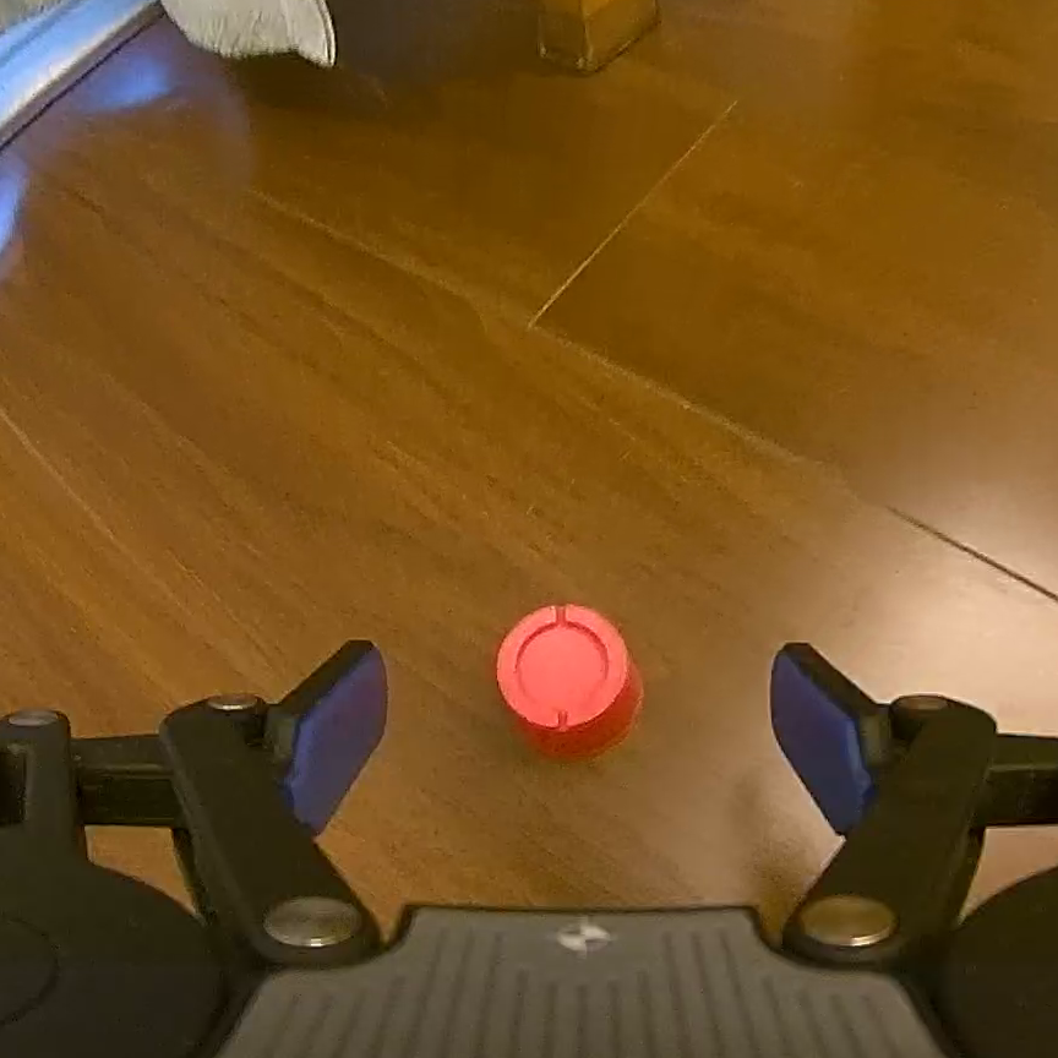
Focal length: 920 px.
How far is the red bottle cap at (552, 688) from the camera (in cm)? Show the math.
Physical size ~ 3.3 cm
Edge pixels: (509, 709), (628, 653)
Size in the image = sqrt((628 - 509)**2 + (709 - 653)**2) = 132 px
Distance from the camera = focal length * physical size / size in the image = 920 * 3.3 / 132 = 23.0 cm
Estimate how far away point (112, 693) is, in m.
0.267
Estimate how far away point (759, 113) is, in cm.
36.5
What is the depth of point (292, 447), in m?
0.309
